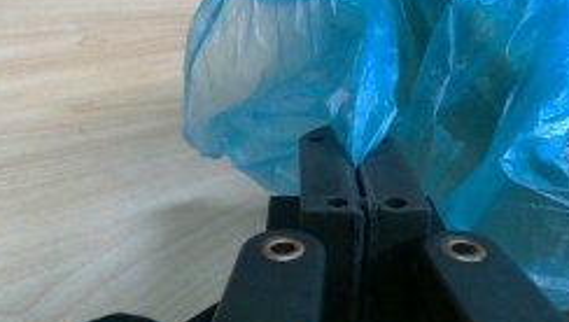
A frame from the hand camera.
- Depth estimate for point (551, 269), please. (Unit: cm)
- 12.1 centimetres
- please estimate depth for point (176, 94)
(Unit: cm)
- 35.1 centimetres
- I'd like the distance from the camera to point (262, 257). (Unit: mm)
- 72 millimetres
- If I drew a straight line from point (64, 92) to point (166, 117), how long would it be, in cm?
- 6.3 centimetres
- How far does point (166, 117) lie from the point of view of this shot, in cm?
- 33.3 centimetres
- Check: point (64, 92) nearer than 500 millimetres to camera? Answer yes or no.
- yes
